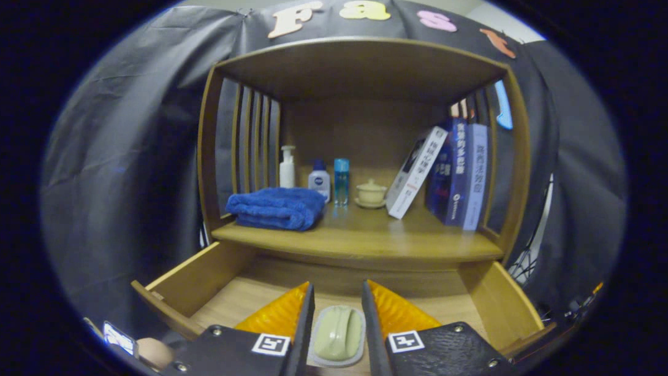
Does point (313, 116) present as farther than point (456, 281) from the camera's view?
Yes

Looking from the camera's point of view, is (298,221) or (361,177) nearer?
(298,221)

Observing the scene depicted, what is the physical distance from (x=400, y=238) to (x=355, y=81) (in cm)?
42.3

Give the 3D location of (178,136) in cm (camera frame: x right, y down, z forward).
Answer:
(-56.7, -23.6, 54.8)

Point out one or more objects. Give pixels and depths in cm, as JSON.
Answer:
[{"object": "shelf roof", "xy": [364, 64], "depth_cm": 33.5}, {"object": "small lidded cup", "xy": [371, 193], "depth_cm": 49.0}, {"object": "wooden drawer", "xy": [199, 280], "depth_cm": 25.5}, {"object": "white pump bottle", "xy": [287, 167], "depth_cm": 55.4}, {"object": "folded blue towel", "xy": [276, 207], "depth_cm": 34.6}]

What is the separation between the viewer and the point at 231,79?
350 millimetres

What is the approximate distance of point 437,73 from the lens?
31.9 cm

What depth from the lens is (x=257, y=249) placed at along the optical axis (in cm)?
44.8

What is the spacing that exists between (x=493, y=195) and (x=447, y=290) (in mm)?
238

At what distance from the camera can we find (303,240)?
0.311 m

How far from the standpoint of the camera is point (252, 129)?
18.63 inches

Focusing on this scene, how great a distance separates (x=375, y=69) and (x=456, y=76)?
17.9cm

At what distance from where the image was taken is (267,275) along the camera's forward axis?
1.223ft

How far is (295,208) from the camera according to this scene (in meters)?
0.341

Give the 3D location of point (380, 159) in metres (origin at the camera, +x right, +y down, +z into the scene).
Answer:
(0.139, -0.098, 0.583)

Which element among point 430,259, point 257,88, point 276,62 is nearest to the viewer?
point 430,259

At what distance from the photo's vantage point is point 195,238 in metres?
0.634

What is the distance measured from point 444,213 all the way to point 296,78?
1.628 ft
